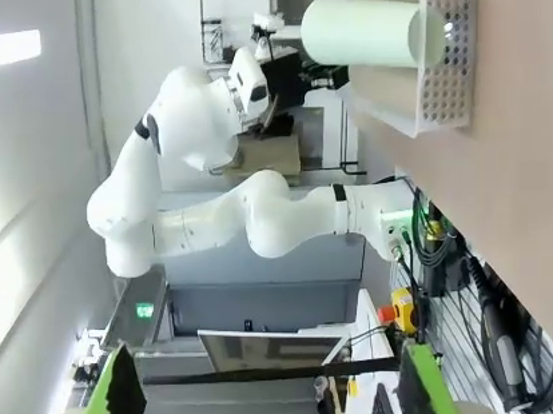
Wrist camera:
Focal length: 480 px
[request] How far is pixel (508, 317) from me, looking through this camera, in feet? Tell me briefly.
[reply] 2.1 feet, roughly.
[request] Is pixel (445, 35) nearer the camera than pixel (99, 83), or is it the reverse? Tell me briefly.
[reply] Pixel (445, 35), I think.
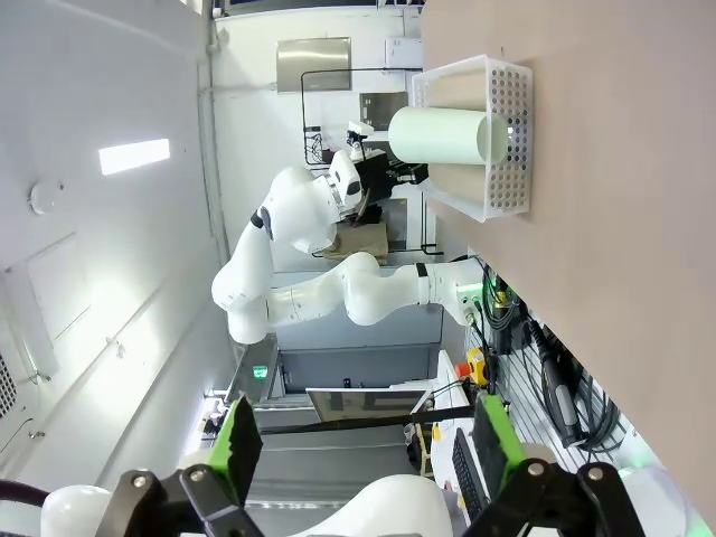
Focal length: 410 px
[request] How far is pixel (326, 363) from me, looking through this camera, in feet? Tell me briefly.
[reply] 15.7 feet, roughly.
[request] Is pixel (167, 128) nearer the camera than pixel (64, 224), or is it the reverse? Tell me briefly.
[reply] Pixel (64, 224), I think.
